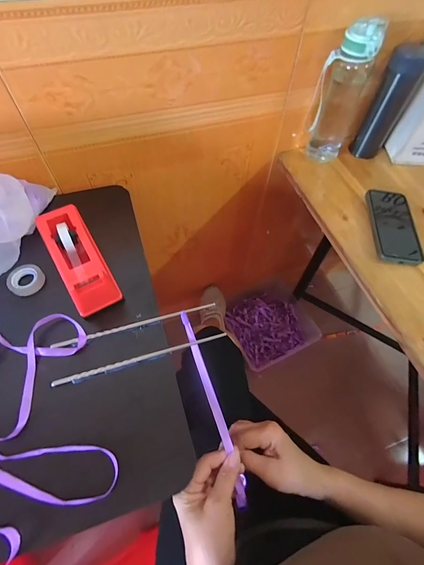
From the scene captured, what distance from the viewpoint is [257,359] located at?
1.057 meters

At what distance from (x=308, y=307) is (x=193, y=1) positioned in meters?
1.022

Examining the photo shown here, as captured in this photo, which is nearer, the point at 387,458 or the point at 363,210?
the point at 363,210

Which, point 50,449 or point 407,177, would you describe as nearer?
point 50,449

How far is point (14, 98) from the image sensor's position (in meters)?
0.408

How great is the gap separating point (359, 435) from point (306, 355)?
33.5cm

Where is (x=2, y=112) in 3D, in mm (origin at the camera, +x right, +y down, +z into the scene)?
(-304, -246, 416)

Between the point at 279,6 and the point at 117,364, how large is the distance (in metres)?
0.564

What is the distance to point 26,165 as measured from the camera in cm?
49.6

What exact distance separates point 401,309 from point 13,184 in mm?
628

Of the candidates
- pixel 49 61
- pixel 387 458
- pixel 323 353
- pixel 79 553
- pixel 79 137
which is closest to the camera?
pixel 49 61

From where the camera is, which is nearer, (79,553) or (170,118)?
(170,118)

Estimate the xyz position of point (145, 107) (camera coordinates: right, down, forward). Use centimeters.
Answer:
(-11.1, -29.2, 47.8)

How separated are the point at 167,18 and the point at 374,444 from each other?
4.307 feet

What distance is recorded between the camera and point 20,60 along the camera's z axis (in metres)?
0.380

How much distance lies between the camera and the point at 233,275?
1130 millimetres

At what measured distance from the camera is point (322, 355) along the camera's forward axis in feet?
4.017

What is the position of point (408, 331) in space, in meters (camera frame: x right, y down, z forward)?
(0.294, 0.073, 0.430)

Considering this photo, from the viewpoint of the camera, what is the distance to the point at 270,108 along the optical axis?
56.2 centimetres

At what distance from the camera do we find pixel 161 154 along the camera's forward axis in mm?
563

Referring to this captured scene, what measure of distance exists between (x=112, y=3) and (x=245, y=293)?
97.7cm

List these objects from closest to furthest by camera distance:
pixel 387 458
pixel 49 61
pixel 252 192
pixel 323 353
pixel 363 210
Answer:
1. pixel 49 61
2. pixel 363 210
3. pixel 252 192
4. pixel 387 458
5. pixel 323 353

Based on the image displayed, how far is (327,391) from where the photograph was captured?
1.160 m
